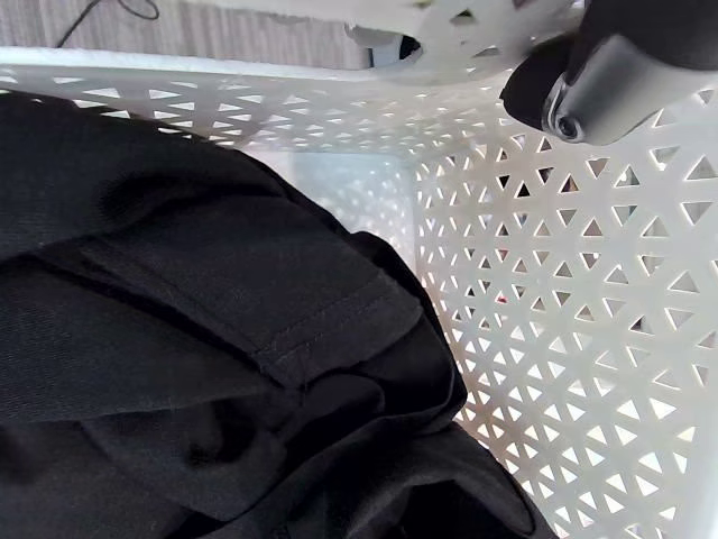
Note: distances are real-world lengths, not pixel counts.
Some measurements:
Point [622, 53] and point [682, 103] sit about 0.07 meters from each other.
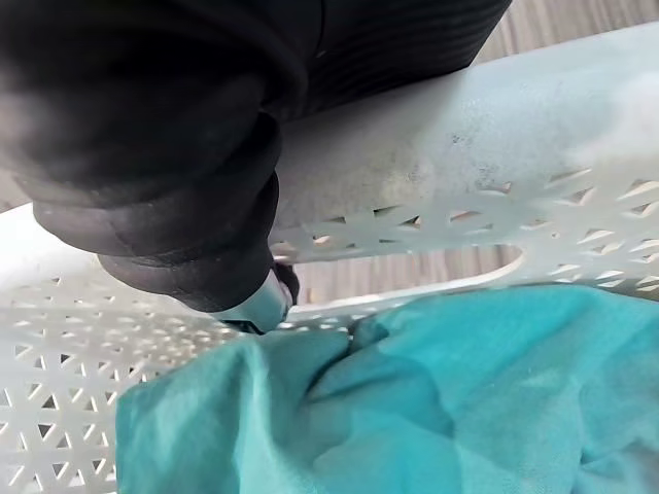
Point [376, 139] and point [186, 414] sit about 0.15 meters from each other.
